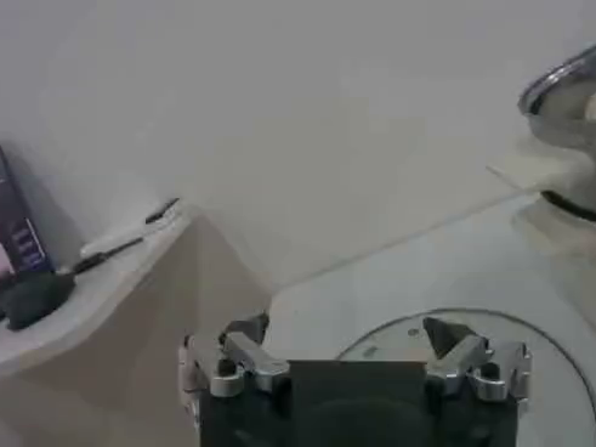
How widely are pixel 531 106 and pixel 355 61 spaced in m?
0.316

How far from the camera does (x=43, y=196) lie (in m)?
0.722

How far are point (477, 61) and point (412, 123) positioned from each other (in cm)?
12.8

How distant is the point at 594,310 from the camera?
1.103 ft

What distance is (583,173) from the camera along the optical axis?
250 millimetres

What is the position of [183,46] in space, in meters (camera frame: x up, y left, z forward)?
(0.266, 0.170, 0.614)

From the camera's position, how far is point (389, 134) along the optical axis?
62.9 cm

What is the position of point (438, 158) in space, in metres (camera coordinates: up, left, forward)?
(0.106, -0.229, 0.634)

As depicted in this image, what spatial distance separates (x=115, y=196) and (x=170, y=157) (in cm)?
12.4

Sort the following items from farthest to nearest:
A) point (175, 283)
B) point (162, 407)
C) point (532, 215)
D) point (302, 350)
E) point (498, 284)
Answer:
1. point (162, 407)
2. point (175, 283)
3. point (302, 350)
4. point (498, 284)
5. point (532, 215)

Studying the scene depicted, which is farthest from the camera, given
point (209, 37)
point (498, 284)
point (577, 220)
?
point (209, 37)

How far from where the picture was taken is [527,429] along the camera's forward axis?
1.022 ft

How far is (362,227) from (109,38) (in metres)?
0.492

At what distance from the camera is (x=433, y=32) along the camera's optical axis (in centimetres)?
56.7

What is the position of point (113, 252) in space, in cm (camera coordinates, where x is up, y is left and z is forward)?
(-4.2, 27.3, 61.7)

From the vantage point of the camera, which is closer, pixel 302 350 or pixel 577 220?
pixel 577 220

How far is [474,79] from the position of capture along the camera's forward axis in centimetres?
58.4

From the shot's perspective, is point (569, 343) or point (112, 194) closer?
point (569, 343)

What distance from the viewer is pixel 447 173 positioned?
64.1 centimetres

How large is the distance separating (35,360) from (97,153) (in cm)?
38.4

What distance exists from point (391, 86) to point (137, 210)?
0.474 m

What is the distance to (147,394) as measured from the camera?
86.2 cm

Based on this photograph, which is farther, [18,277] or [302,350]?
[18,277]
